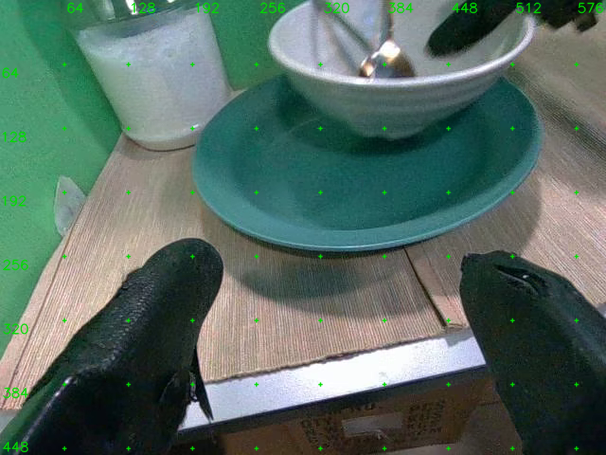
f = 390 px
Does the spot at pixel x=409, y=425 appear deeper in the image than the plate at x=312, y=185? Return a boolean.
true

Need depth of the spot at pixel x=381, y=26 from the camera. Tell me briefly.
About 282 millimetres from the camera.

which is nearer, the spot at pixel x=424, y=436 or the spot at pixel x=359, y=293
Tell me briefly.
The closer one is the spot at pixel x=359, y=293.

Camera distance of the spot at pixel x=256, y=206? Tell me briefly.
Maybe 246 millimetres.

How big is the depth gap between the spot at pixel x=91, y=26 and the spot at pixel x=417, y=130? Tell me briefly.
My estimate is 39 millimetres.

